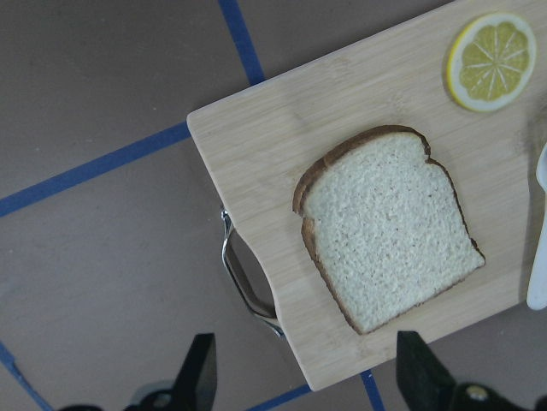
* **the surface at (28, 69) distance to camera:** 9 in
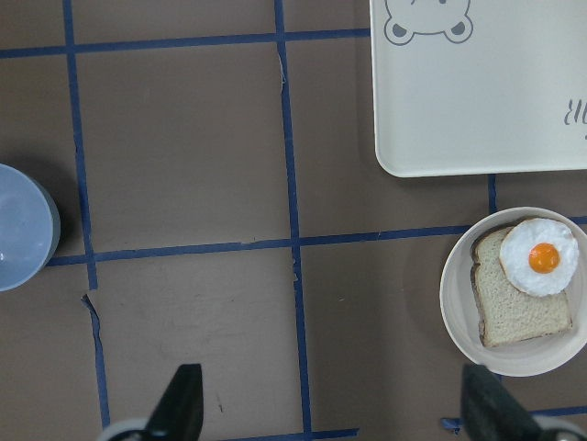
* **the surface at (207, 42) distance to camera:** 19 in
